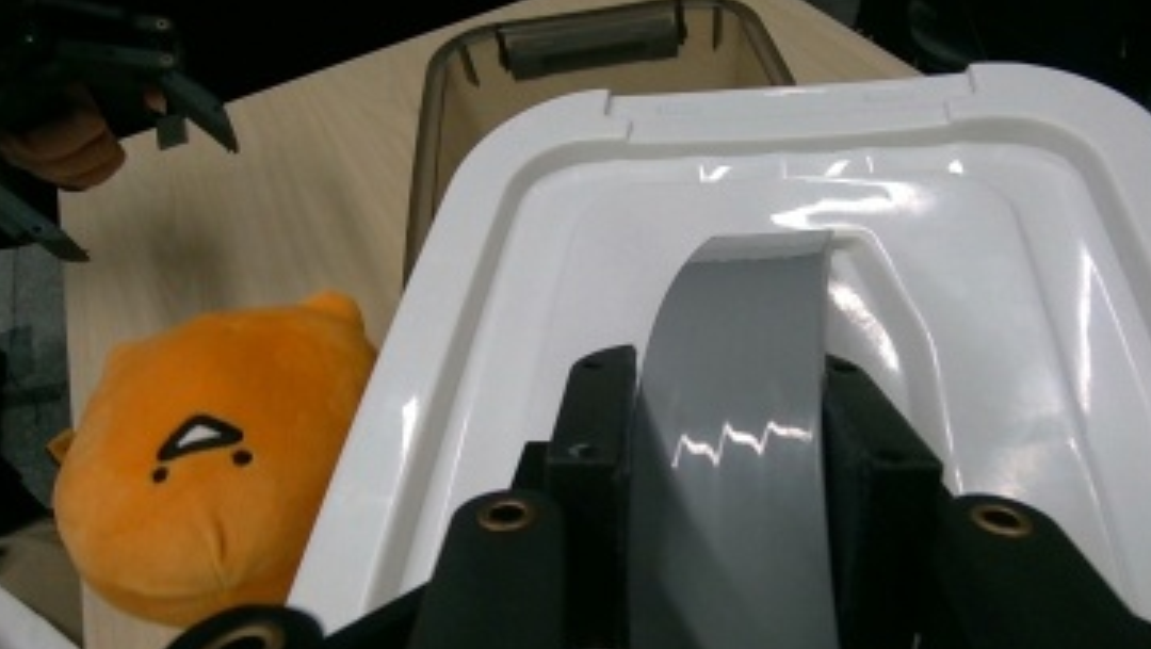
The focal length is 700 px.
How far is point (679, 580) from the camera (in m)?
0.077
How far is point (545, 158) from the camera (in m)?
0.180
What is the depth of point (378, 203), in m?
0.479
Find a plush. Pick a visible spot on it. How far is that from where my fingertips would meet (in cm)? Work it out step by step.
Where the fingertips would meet: at (697, 405), depth ≈ 11.2 cm
Plush: at (196, 452), depth ≈ 24.6 cm
Forward = object depth − fingertip depth = 24.6 − 11.2 = 13.4 cm
Right of the fingertips ≈ -16.8 cm
Down from the fingertips ≈ 2.7 cm
Straight-line distance = √(forward² + right² + down²) = √(13.4² + (-16.8)² + 2.7²) = 21.7 cm
